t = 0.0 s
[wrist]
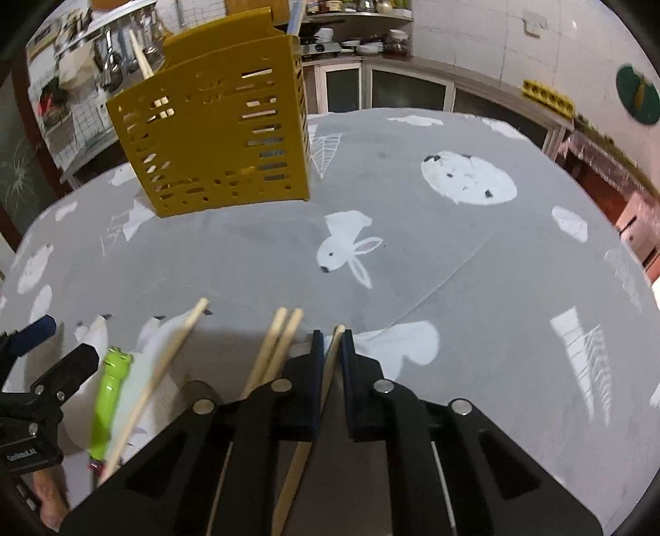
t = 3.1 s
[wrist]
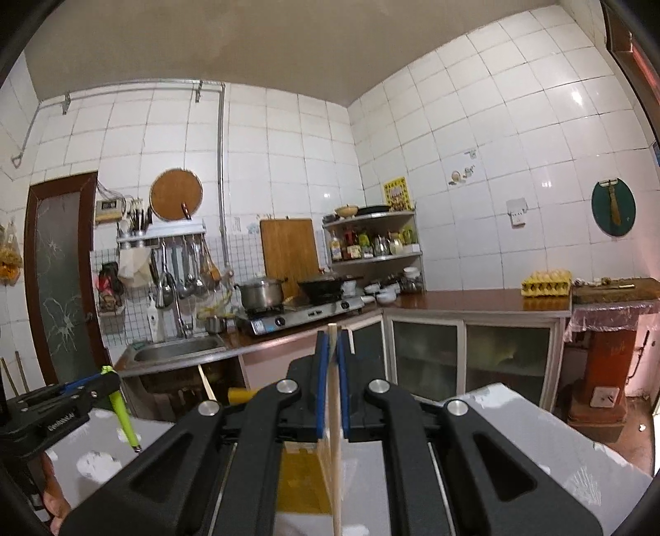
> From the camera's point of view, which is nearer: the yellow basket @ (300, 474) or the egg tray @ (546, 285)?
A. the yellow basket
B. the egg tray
A
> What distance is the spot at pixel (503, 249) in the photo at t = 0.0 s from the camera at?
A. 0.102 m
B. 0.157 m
B
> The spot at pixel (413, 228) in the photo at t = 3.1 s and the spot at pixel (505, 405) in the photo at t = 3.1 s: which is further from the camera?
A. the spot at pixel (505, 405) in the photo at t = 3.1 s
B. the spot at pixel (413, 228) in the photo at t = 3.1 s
B
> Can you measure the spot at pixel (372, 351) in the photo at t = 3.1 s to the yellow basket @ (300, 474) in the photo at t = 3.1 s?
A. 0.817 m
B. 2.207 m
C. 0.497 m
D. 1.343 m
D
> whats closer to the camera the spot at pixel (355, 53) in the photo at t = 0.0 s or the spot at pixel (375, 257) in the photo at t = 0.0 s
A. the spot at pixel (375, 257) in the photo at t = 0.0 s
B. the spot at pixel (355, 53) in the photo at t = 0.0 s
A
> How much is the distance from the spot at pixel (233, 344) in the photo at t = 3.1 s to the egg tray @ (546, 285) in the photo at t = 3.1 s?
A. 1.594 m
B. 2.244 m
A
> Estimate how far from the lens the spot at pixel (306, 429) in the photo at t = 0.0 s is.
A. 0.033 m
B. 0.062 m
B
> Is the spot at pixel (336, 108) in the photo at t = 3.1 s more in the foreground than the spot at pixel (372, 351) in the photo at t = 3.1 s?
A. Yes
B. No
B
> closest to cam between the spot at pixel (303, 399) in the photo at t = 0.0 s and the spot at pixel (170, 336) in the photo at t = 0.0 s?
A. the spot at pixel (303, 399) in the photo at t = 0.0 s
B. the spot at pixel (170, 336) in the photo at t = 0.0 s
A
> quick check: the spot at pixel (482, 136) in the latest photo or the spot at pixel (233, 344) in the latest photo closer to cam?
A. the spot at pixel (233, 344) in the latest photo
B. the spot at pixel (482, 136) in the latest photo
A
